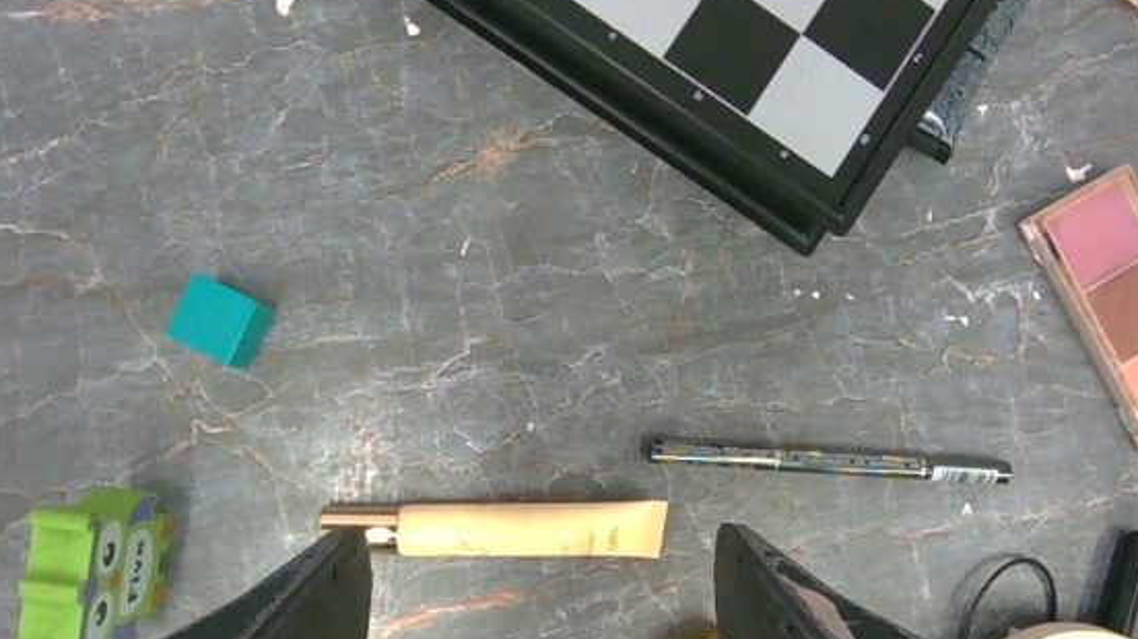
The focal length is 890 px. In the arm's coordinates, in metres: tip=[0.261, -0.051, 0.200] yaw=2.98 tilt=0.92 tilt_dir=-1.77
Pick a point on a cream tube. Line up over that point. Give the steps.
Cream tube: at (423, 528)
Going straight down, the gripper lands at: (517, 502)
Offset right in the image ≈ -0.034 m
Offset up in the image ≈ -0.009 m
Image right, in the arm's axes = (cos(yaw), sin(yaw)) = (cos(2.98), sin(2.98)) = (-0.987, 0.161)
Image up, in the arm's axes = (-sin(yaw), cos(yaw)) = (-0.161, -0.987)
Move = offset right × image right + offset up × image up = -0.034 × (-0.987, 0.161) + (-0.009) × (-0.161, -0.987) = (0.035, 0.003) m
Goal = tip + move = (0.261, -0.051) + (0.035, 0.003) = (0.296, -0.048) m
Distance to move = √(0.035² + 0.003²) = 0.035 m
Already lined up (within 0.02 m)? 0.035 ≥ 0.02, so no
